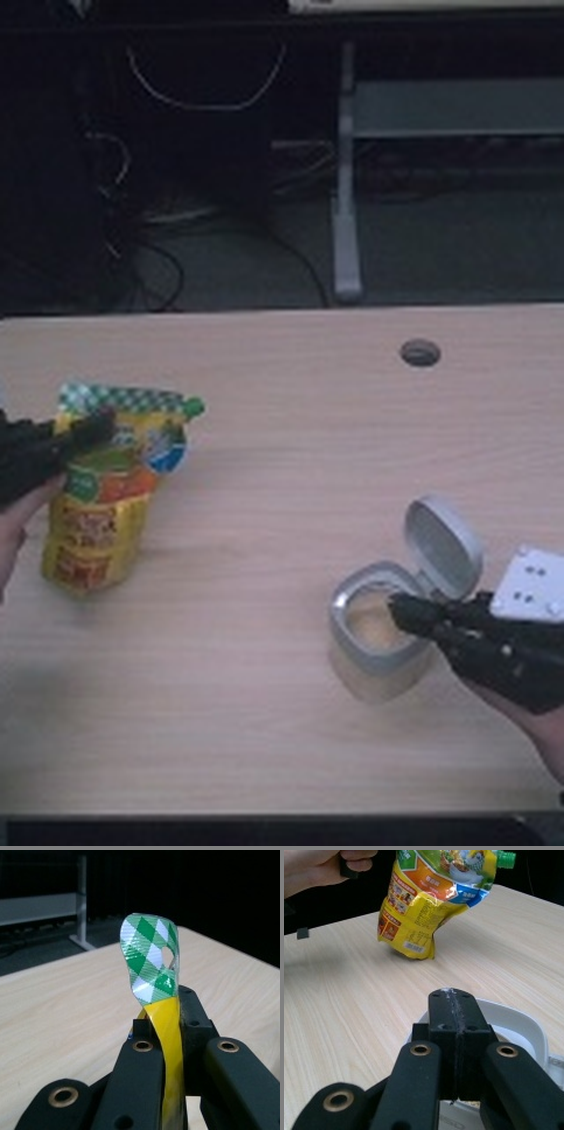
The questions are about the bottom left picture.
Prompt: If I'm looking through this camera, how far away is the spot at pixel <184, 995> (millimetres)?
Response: 108 millimetres

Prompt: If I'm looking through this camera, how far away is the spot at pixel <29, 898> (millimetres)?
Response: 1630 millimetres

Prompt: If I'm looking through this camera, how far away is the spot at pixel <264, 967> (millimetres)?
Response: 584 millimetres

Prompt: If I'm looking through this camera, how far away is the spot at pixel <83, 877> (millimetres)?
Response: 1761 millimetres

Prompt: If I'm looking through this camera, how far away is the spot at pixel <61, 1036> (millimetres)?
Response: 333 millimetres

